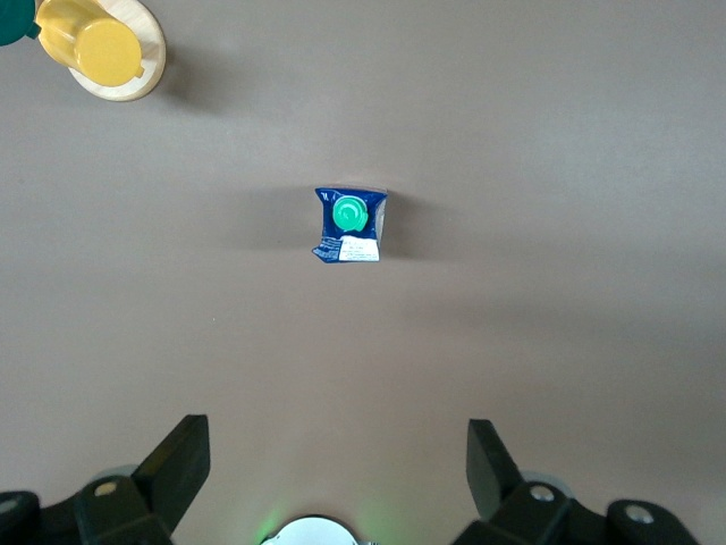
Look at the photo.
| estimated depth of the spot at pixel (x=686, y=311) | 64 centimetres |
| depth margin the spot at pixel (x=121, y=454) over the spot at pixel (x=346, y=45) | 14 centimetres |
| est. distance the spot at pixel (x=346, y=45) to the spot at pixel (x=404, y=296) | 35 centimetres |
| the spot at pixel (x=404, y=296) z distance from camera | 64 centimetres |
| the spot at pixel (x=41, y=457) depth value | 71 centimetres |
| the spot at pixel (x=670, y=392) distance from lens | 66 centimetres |
